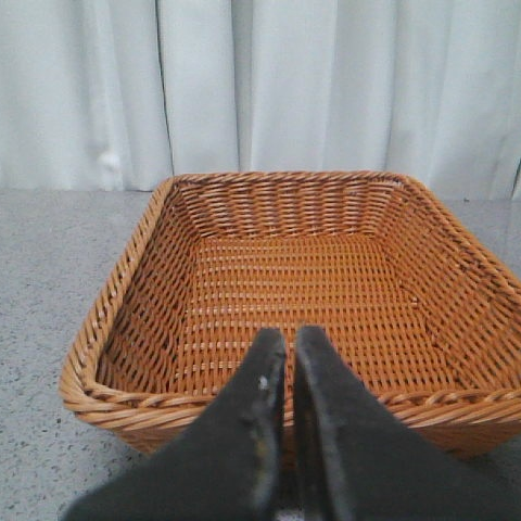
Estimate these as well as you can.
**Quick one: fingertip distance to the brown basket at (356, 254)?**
Approx. 37.0 cm

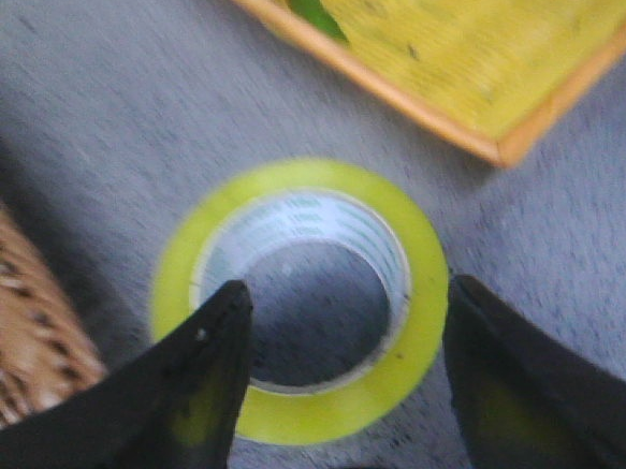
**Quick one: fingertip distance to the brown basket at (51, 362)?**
Approx. 10.7 cm

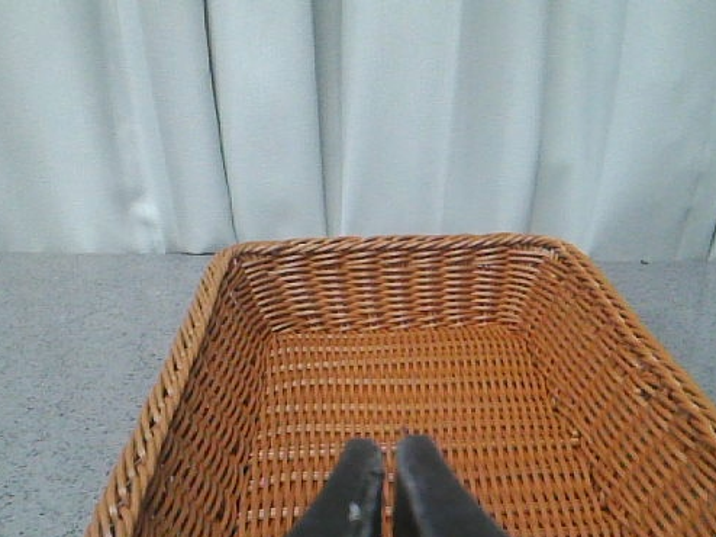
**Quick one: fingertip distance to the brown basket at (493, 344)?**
Approx. 36.0 cm

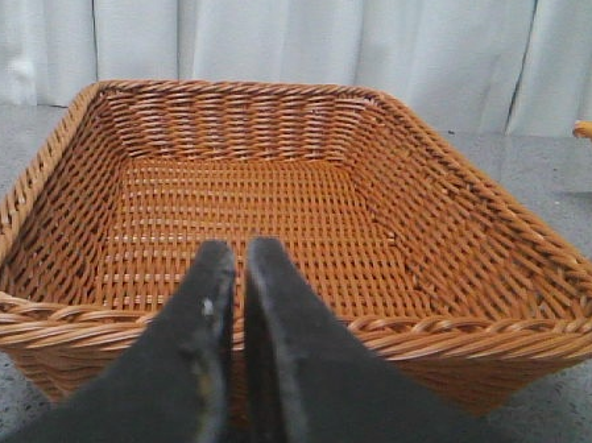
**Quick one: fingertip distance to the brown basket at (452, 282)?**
Approx. 23.8 cm

